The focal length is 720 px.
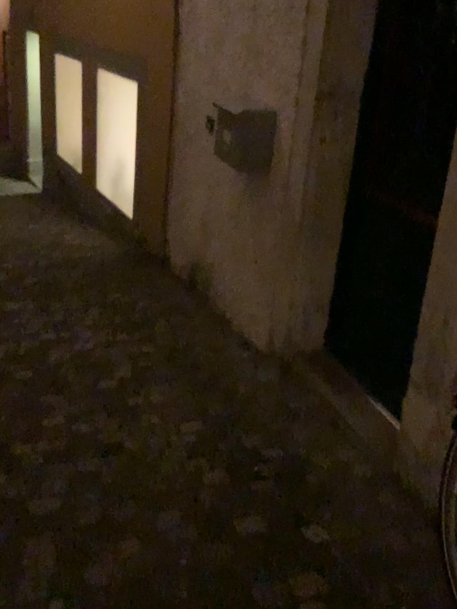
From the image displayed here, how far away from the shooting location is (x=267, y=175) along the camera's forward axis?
333cm

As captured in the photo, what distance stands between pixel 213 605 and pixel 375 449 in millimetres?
1021

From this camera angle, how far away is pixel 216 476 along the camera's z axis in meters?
2.45

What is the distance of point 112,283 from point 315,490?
8.76ft

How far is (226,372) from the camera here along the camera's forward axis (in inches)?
132

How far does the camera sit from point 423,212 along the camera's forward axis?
2.54 metres

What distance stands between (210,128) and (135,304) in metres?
1.29

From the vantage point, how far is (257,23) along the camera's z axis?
3392 mm

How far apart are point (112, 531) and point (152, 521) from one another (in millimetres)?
125

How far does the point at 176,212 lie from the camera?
4.93 m

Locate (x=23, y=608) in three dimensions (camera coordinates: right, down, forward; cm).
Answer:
(-50, 75, 180)

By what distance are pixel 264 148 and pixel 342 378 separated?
3.53 ft

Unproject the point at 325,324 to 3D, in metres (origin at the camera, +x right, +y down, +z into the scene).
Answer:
(0.46, 0.09, 3.40)

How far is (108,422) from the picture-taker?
2.80 metres

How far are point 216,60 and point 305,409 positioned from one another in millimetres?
2115

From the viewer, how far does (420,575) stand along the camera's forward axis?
200cm

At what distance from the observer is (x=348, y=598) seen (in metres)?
1.88

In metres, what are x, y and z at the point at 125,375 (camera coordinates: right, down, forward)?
(-0.46, 0.32, 3.26)
